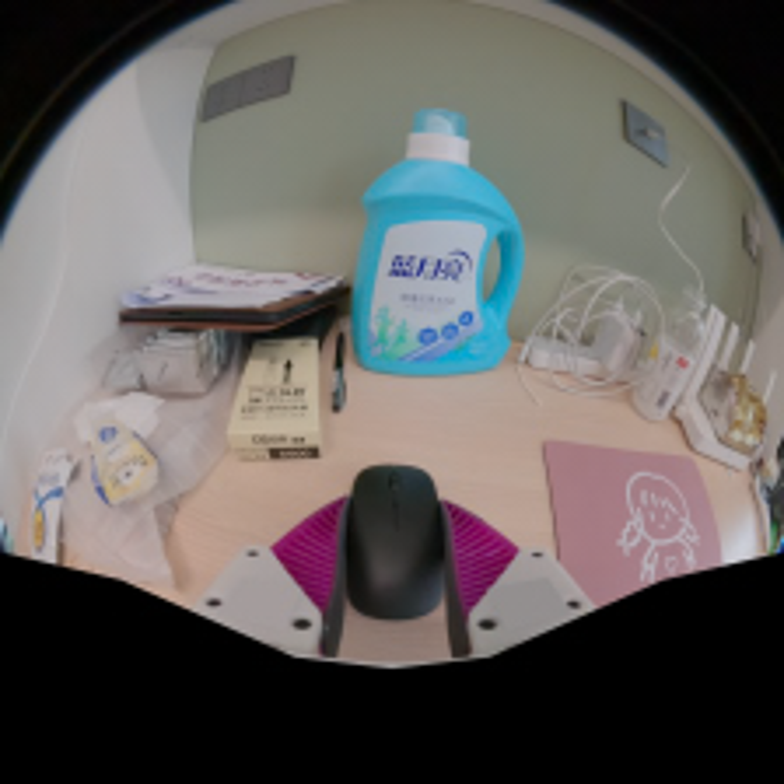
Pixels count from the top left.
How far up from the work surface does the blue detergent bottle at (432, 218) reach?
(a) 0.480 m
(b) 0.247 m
b
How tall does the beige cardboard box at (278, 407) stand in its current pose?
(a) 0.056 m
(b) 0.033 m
b
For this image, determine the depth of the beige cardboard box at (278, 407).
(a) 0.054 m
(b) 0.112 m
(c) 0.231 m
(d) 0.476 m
c
